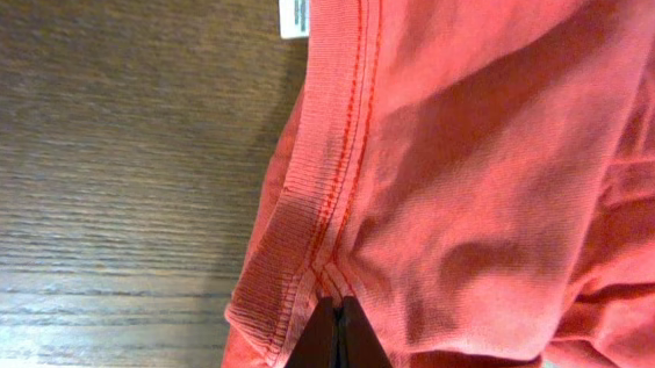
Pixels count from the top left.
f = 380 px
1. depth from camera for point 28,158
Depth: 12.6 centimeters.
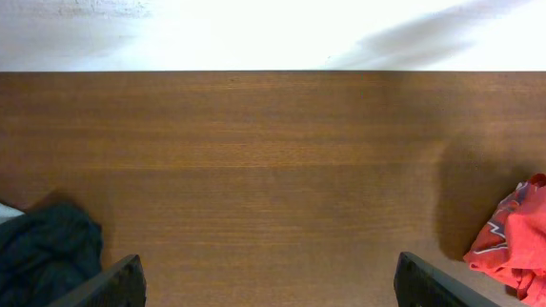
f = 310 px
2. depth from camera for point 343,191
Depth: 42.5 centimeters.
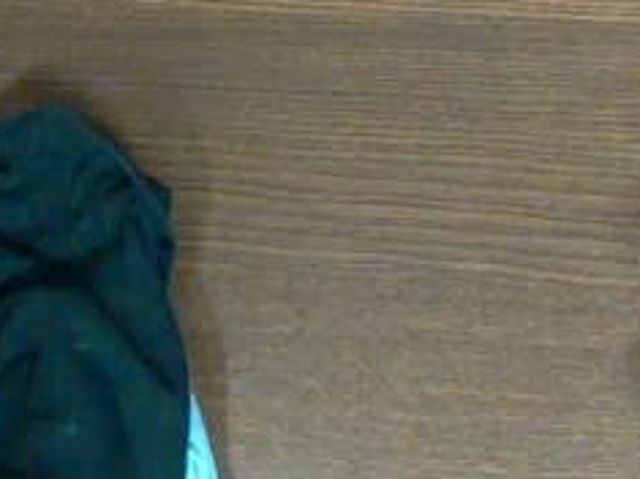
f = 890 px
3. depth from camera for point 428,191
Depth: 35.0 centimeters.
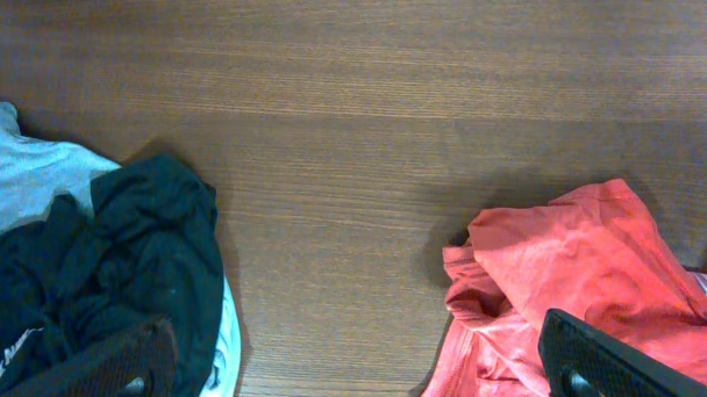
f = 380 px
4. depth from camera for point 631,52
Depth: 33.1 centimeters.
